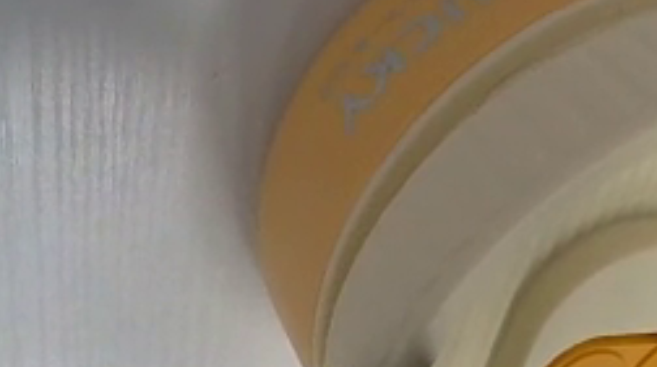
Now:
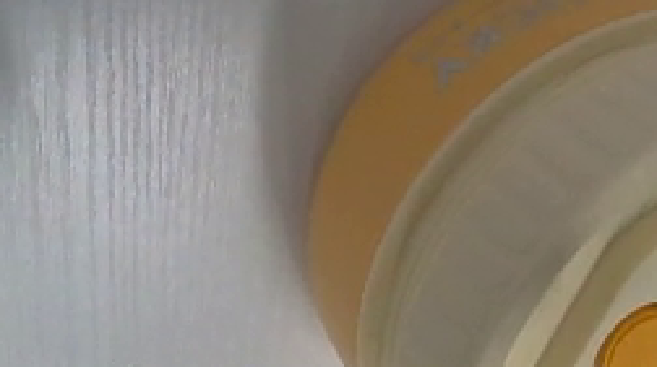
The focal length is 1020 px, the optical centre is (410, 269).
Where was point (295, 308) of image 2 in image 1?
[262, 304]
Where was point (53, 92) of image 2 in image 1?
out of view
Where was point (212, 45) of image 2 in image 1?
[174, 26]
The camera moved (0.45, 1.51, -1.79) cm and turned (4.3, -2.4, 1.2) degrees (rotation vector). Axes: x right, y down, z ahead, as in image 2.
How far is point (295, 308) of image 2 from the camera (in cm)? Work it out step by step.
Match in image 1: (262, 304)
Lens distortion: small
Corrected for the turn = (262, 304) rotated by (-4.3, 2.4, -1.2) degrees = (306, 383)
Disparity in y = 383 - 308 = 75 px
Pixels from centre = 383 - 269 = 114 px
Depth = (focal length * move down - pixels from centre * move ahead) / disparity = (1020 * 1.51 - 114 * (-1.79)) / 75 = (1540.2 - (-204.06)) / 75 = 1744.26 / 75 = 23.3 cm
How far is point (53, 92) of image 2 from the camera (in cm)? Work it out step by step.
Match in image 1: out of view, so can't triangulate
Depth by eye: about 18.3 cm
